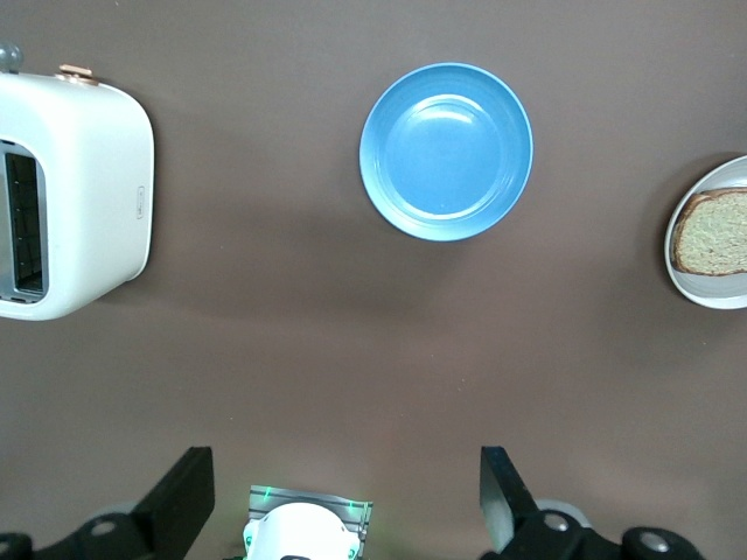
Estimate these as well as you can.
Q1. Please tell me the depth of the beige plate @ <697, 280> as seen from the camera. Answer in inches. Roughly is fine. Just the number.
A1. 23

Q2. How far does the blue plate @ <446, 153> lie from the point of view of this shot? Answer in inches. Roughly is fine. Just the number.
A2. 21

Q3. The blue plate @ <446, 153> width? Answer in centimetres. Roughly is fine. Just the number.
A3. 20

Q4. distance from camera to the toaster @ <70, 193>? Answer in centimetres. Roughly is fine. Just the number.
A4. 40

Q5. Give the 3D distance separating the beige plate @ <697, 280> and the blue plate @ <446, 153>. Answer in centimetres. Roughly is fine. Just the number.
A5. 37

